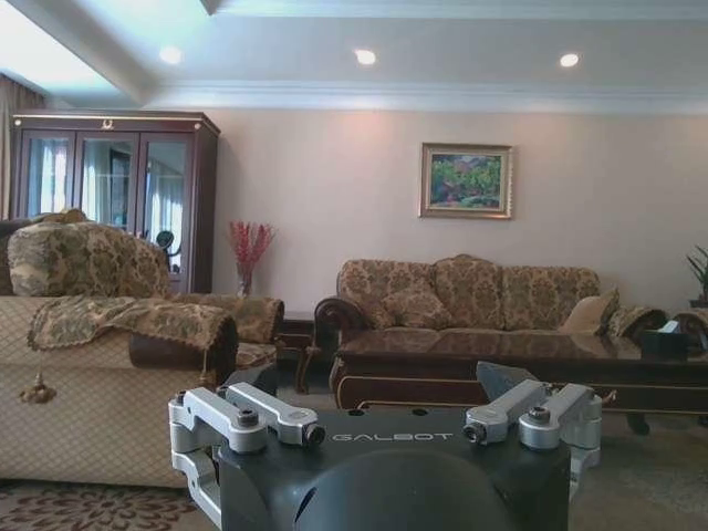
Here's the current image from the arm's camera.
In the comparison between the spot at pixel 60,456 and the dark cabinet located at 111,188, the closer to the camera is the spot at pixel 60,456.
Seen from the camera, the spot at pixel 180,180 lies at a depth of 11ft.
The distance between the camera and the spot at pixel 238,281 comes out to 12ft.
Seen from the camera, the spot at pixel 495,107 lies at a depth of 12ft.
In camera coordinates, the spot at pixel 639,506 has a depth of 5ft.
The spot at pixel 311,282 lies at a distance from the spot at pixel 60,456 of about 8ft.
Of the spot at pixel 311,282 and the spot at pixel 31,490, the more remote from the camera is the spot at pixel 311,282.
The actual distance between the spot at pixel 495,107 and the dark cabinet located at 111,188 is close to 11ft.
